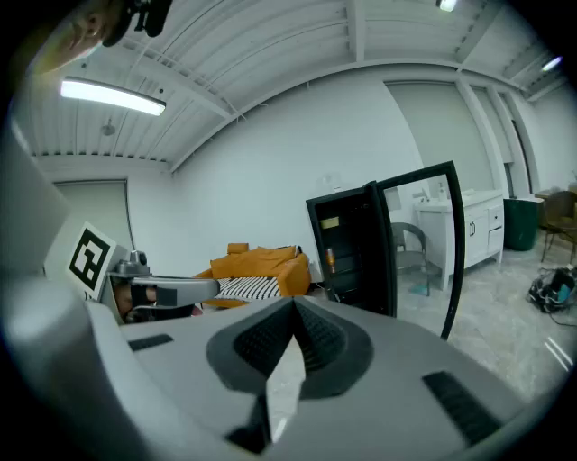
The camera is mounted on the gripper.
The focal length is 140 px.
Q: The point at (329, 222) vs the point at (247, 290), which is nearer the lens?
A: The point at (329, 222) is closer.
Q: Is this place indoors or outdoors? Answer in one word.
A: Indoors
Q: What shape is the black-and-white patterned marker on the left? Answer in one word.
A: Square
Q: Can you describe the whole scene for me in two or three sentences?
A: A gripper with dark, textured pads reaches into a bright room with white walls and a ribbed white ceiling. Ahead is a small black cabinet or fridge with its door swung open, and to its left is an orange sofa with a striped cushion or cloth. On the right are a white cabinet, some chairs and a dark green bin on a pale floor.
